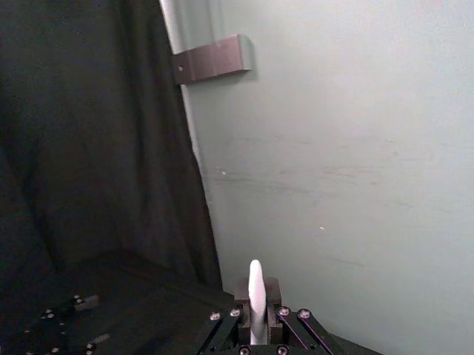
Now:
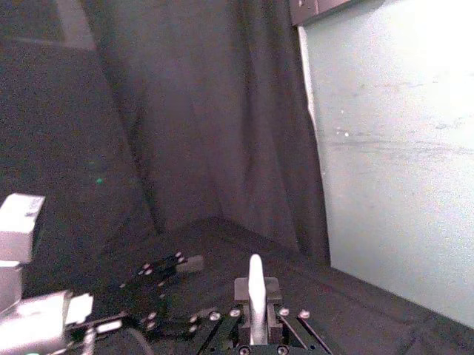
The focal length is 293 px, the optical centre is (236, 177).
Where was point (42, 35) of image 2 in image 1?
out of view
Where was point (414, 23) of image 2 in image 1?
[261, 98]
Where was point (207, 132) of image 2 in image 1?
[103, 174]
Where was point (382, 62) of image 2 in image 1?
[244, 122]
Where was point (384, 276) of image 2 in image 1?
hidden
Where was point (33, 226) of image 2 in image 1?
out of view
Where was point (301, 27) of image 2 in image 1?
[183, 85]
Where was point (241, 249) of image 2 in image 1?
[136, 278]
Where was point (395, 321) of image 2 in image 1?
hidden
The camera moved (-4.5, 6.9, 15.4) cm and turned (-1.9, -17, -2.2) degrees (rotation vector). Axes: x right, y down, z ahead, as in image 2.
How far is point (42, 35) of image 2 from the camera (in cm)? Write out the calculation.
Same point in image 1: out of view, so can't triangulate
Depth by eye ≈ 56.7 cm
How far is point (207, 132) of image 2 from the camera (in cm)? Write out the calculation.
Same point in image 1: (103, 174)
Lens distortion: small
Corrected for the turn = (103, 174) rotated by (1.9, 17, 2.2) degrees = (198, 162)
Shift in y = 162 − 132 = 30 px
Pixels from centre = 162 − 177 = -15 px
Depth = (focal length × move down − pixels from centre × move ahead) / shift = (293 × 6.9 − (-15) × 15.4) / 30 = (2021.7 − (-231)) / 30 = 2252.7 / 30 = 75.1 cm
